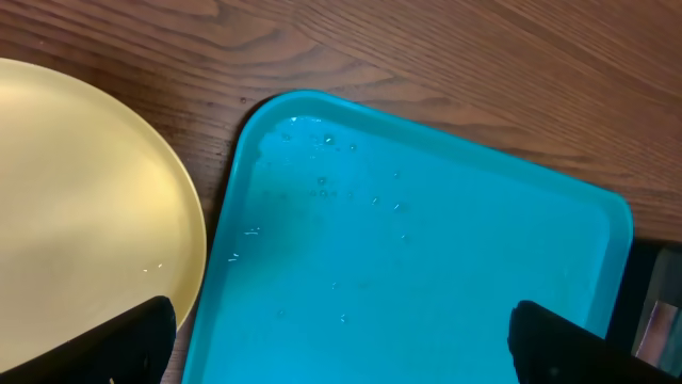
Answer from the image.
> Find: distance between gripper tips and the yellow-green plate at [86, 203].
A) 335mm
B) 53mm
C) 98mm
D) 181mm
D
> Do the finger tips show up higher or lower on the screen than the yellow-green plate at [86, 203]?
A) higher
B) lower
B
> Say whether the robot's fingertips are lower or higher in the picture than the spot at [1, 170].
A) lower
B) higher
A
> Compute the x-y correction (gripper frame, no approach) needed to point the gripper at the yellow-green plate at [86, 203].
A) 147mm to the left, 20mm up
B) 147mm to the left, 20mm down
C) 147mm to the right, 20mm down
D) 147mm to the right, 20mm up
B
